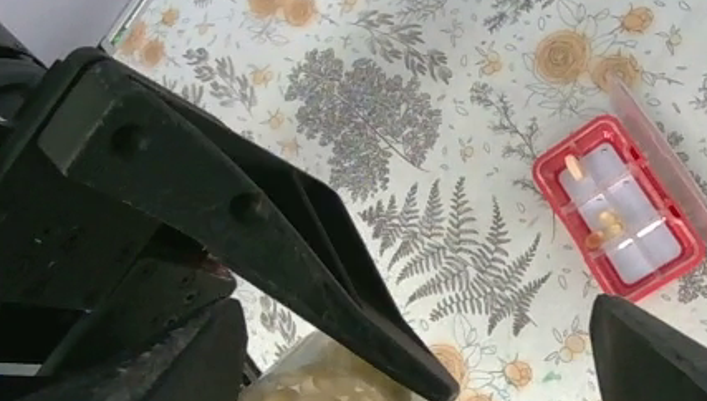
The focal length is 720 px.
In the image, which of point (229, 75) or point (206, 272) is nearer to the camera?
point (206, 272)

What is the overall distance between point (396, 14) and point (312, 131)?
11.7cm

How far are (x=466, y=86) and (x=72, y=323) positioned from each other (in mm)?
387

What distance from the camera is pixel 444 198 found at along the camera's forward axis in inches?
20.63

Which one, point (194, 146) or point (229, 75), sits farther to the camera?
point (229, 75)

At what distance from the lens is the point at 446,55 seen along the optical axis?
0.545 meters

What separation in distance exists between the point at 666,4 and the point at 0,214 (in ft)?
1.440

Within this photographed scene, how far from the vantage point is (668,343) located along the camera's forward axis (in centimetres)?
10.7

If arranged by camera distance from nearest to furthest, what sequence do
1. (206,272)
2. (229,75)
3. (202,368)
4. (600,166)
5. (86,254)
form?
(202,368) < (86,254) < (206,272) < (600,166) < (229,75)

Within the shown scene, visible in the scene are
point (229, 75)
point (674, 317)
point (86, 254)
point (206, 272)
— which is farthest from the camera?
point (229, 75)

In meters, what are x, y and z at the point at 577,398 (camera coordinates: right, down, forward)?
(0.145, 0.128, 0.449)

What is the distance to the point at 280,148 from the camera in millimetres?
611

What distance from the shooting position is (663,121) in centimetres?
45.2

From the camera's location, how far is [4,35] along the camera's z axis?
22.8 centimetres

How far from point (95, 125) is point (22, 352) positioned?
8.3cm

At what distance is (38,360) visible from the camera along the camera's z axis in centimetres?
20.0

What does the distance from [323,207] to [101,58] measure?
0.090 m

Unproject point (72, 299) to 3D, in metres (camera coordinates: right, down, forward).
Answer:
(-0.070, 0.025, 0.185)

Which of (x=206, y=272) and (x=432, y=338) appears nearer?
(x=206, y=272)

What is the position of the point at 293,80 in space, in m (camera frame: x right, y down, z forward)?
(-0.049, -0.101, 0.617)

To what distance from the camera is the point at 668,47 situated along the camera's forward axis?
45.8 cm

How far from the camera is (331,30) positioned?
0.605 m

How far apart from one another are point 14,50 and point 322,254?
0.109 m
